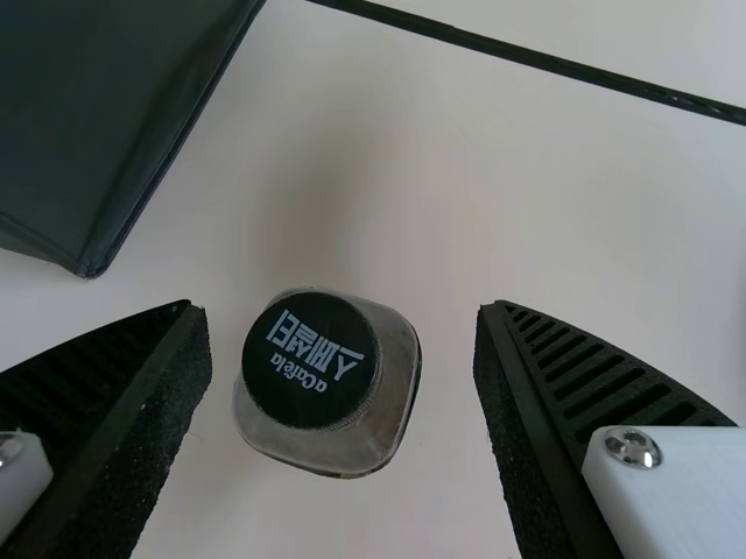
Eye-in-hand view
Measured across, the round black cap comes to 3.5 centimetres.
